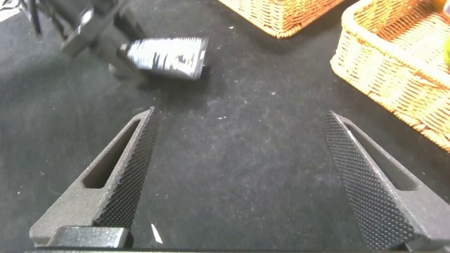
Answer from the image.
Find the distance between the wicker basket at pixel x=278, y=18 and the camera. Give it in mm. 319mm, roughly.
